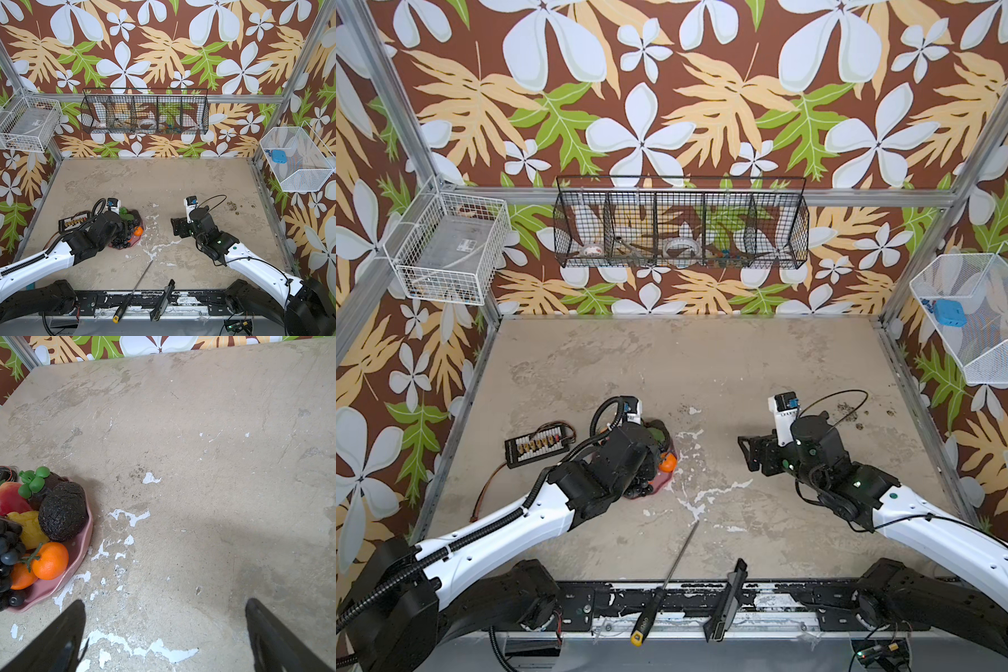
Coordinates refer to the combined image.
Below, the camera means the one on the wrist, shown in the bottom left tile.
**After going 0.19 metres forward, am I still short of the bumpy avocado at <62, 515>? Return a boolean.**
False

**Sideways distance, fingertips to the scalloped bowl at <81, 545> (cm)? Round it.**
11 centimetres left

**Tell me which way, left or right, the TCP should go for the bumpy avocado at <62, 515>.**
Left

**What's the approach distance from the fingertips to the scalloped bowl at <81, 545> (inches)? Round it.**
About 5 inches

